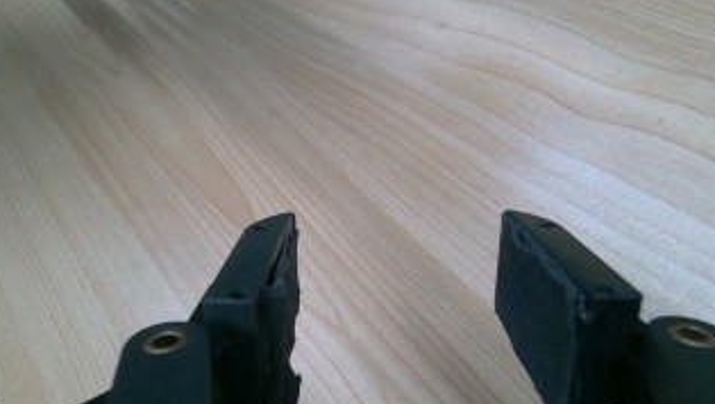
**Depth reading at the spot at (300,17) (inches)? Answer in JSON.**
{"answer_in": 9.3}

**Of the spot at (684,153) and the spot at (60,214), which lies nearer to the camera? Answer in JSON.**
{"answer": "spot at (684,153)"}

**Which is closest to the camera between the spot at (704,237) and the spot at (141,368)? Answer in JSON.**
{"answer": "spot at (141,368)"}

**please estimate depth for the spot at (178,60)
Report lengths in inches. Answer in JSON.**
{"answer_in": 9.9}

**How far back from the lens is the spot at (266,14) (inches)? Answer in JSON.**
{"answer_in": 9.7}

